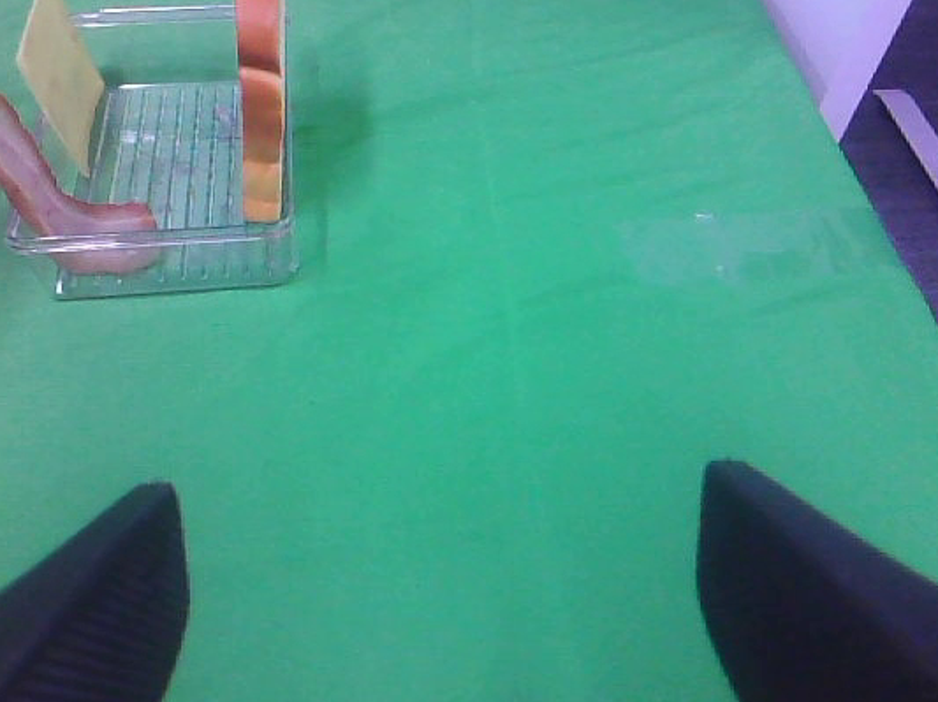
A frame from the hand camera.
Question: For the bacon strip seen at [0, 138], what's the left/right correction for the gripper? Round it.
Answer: 8 inches left

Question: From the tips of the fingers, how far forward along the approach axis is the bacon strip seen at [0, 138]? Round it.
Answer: 12 inches

